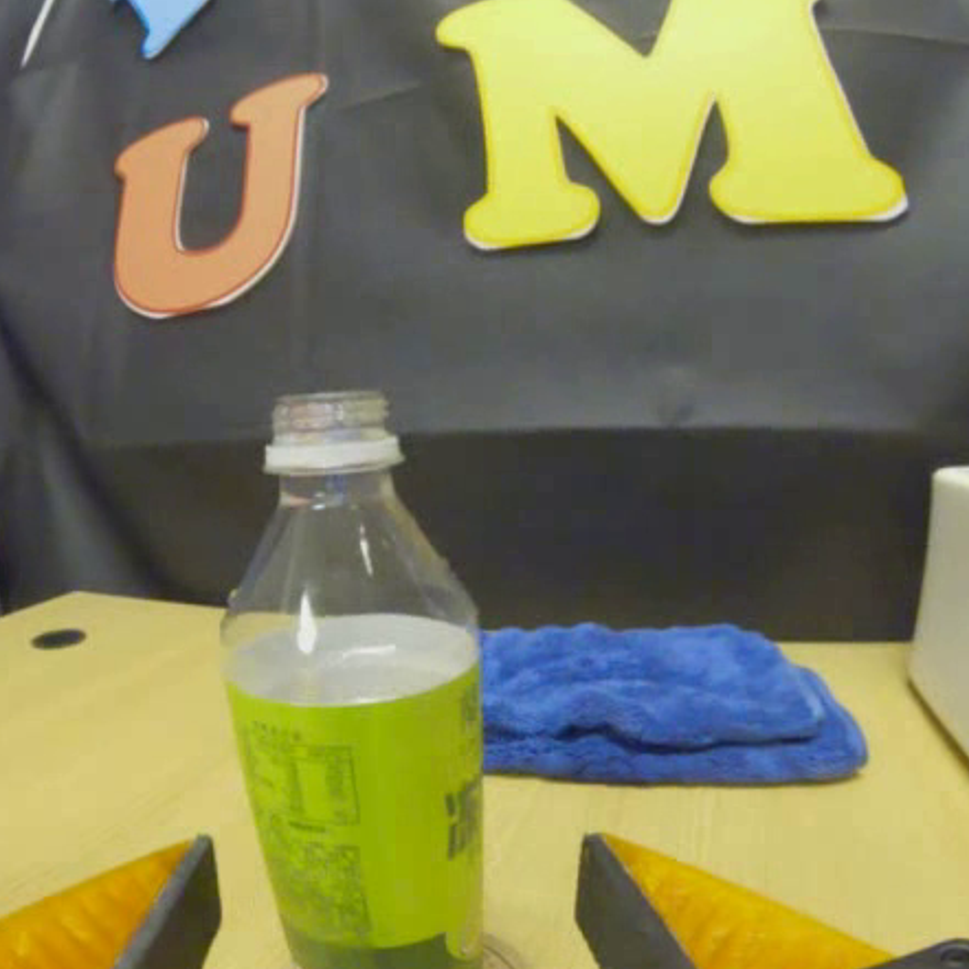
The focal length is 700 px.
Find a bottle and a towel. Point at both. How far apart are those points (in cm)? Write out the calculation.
Bottle: at (352, 640), depth ≈ 14.2 cm
Towel: at (673, 706), depth ≈ 34.4 cm
Gap across the image ≈ 17.1 cm
Depth gap = 34.4 − 14.2 = 20.2 cm
Distance = √(gap across the image² + depth gap²) = √(17.1² + 20.2²) = 26.5 cm
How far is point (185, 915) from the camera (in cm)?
11.4
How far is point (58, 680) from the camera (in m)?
0.543
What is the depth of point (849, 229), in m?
0.382
